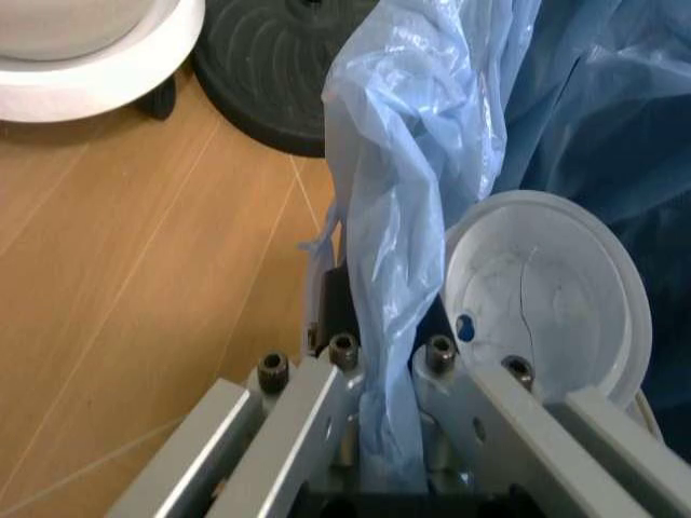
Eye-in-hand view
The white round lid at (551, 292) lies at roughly 15.3 cm from the camera.
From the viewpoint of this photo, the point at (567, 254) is 15.2 cm away.
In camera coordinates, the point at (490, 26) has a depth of 11.1 cm.
